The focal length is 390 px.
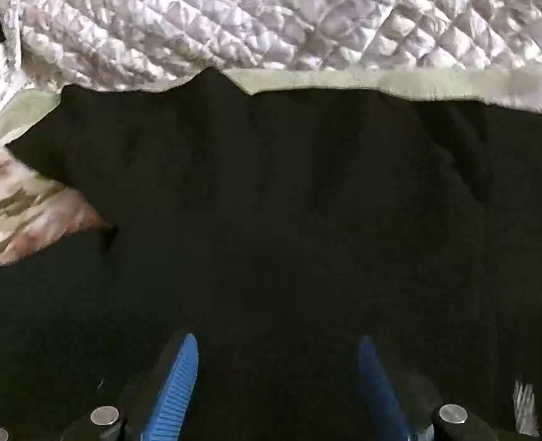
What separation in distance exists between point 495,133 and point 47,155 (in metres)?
0.444

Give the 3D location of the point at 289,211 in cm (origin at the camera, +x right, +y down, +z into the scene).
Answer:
(1.2, -0.6, 24.8)

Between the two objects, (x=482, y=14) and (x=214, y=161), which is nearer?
(x=214, y=161)

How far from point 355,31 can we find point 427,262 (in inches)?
11.69

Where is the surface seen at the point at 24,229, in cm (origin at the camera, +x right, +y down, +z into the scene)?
(-24.1, 0.5, 32.2)

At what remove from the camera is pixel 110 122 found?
1.176 feet

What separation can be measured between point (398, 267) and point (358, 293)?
28 millimetres

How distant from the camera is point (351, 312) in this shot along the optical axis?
18.6 cm

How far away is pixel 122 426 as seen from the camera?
0.233ft

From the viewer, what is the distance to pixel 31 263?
0.261 meters

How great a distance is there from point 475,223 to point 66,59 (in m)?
0.572

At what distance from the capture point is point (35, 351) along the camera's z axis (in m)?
0.208

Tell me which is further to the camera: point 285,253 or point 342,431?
point 285,253

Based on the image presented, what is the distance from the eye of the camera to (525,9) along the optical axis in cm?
31.2

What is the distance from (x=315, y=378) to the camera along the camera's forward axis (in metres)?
0.164

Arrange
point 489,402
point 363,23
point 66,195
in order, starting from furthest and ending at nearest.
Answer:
point 363,23, point 66,195, point 489,402

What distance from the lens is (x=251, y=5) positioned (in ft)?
1.313

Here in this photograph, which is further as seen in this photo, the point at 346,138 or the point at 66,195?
the point at 66,195

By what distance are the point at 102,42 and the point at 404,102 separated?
0.410 meters

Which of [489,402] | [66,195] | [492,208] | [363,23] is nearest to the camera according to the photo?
[489,402]

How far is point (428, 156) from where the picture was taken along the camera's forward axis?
0.834 ft

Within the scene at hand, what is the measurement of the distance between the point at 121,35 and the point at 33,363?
0.426 m

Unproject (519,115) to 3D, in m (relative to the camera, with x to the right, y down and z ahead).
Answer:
(0.194, -0.086, 0.251)
